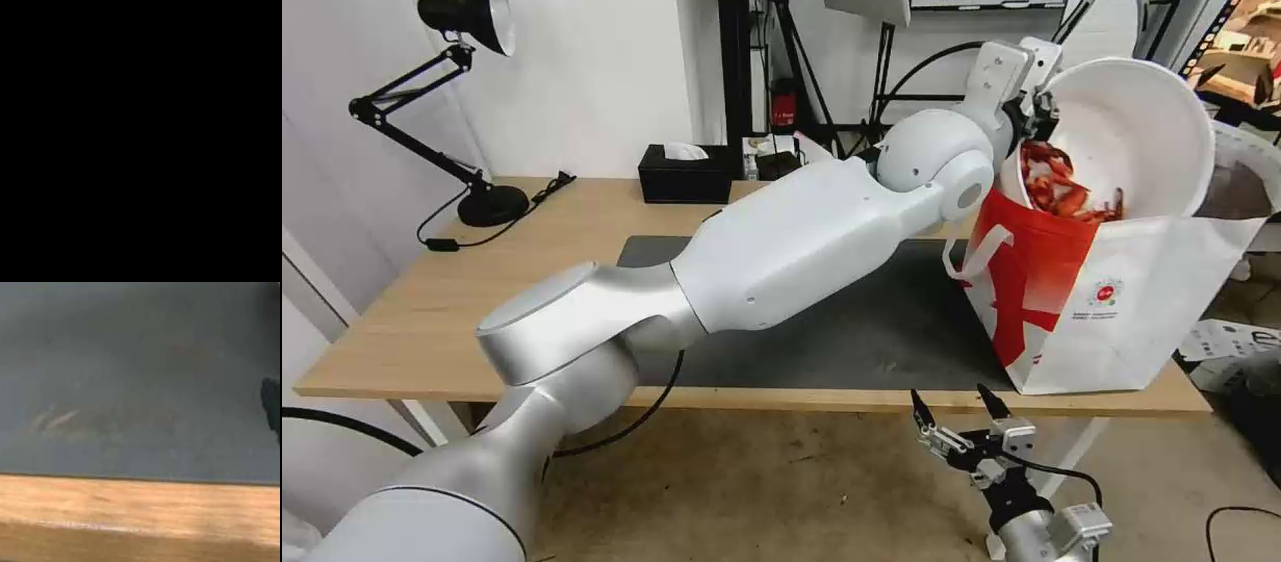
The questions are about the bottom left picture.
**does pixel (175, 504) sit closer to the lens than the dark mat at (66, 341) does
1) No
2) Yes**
2)

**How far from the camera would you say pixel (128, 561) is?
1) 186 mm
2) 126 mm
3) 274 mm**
1)

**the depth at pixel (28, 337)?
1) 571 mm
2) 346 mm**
2)

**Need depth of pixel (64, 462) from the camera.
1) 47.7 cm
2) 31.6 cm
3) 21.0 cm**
3)

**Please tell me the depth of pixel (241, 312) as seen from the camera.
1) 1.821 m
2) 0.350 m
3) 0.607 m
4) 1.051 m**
2)

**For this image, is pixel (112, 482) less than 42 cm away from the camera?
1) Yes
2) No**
1)

